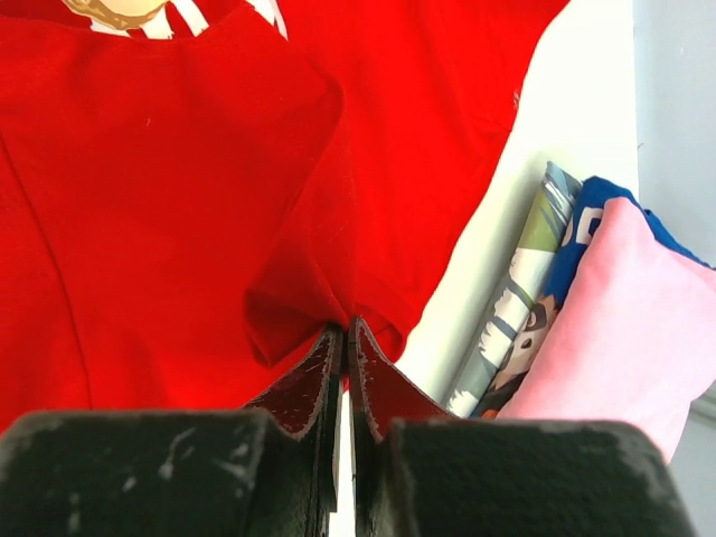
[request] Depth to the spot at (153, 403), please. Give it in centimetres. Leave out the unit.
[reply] 19.8
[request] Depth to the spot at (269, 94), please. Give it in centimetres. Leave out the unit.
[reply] 19.8
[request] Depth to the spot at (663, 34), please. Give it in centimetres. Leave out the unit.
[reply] 37.0
